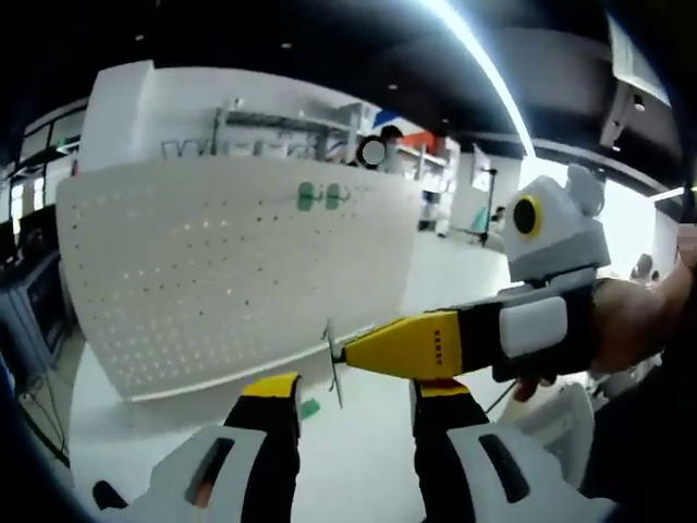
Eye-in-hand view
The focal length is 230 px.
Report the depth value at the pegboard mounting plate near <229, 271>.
30.0 centimetres.
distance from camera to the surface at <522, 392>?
9.0 centimetres.
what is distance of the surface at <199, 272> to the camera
26.9 centimetres.
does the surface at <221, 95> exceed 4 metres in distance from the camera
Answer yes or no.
No.
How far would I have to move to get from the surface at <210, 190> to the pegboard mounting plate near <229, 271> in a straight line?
11.9 centimetres.
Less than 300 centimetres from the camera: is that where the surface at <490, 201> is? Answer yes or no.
Yes.
